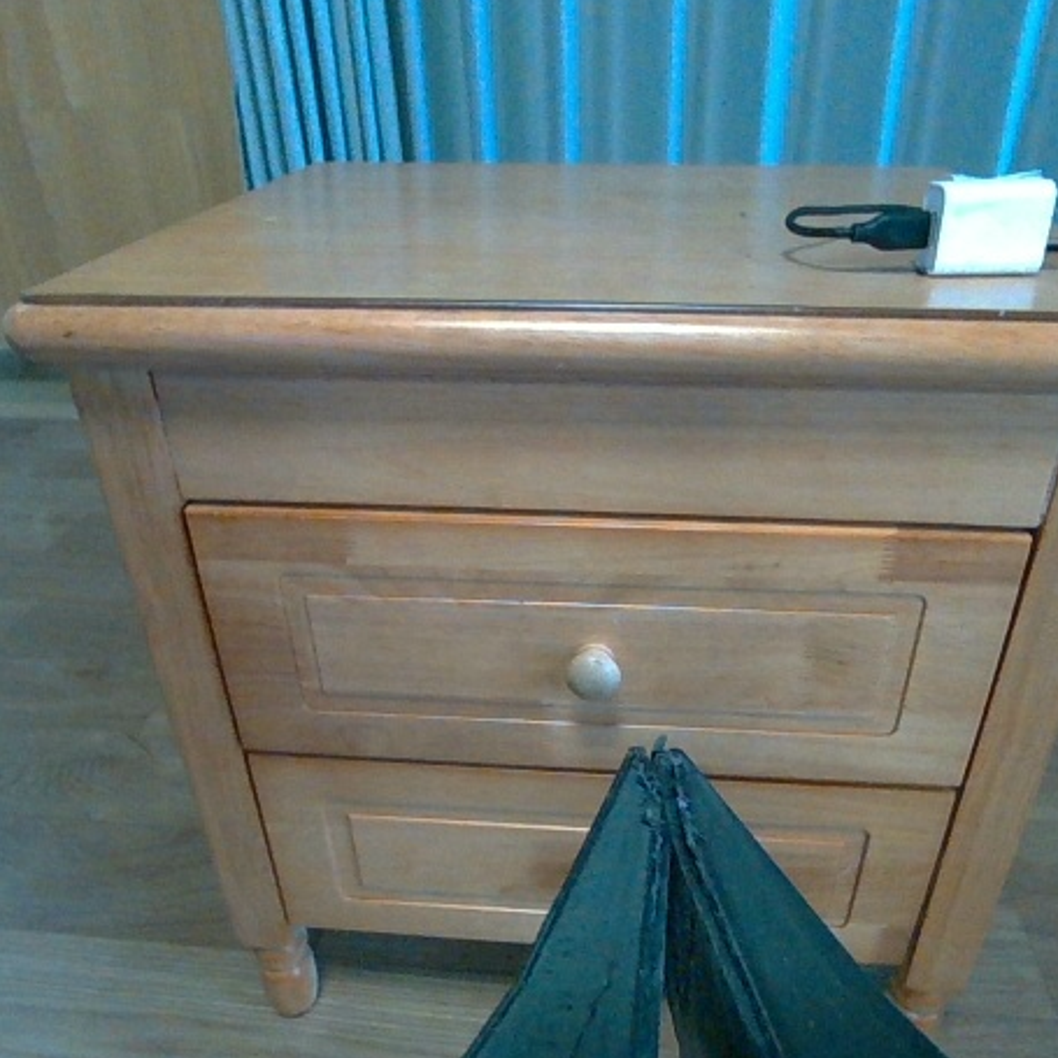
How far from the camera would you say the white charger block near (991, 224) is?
approximately 372mm
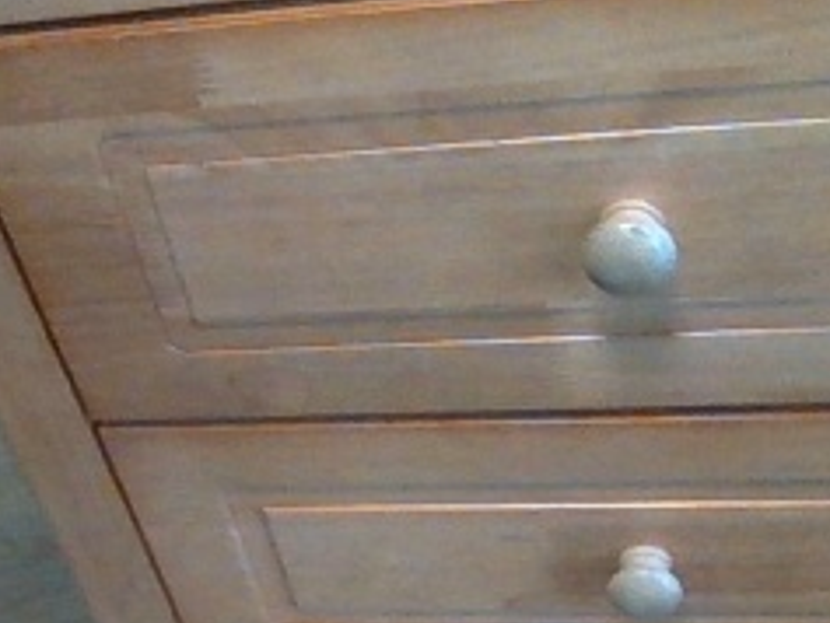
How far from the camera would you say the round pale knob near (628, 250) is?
approximately 370mm
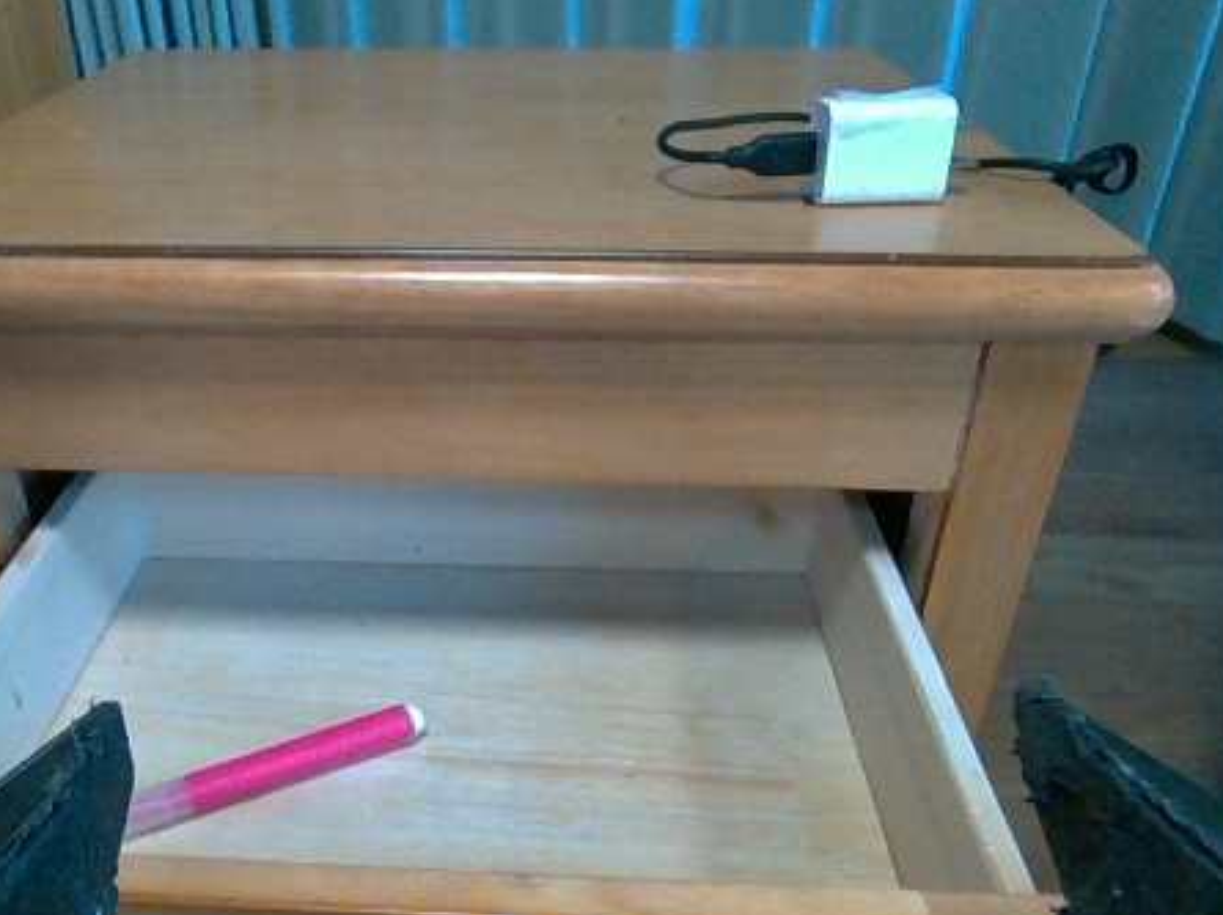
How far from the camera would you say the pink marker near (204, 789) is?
approximately 413mm
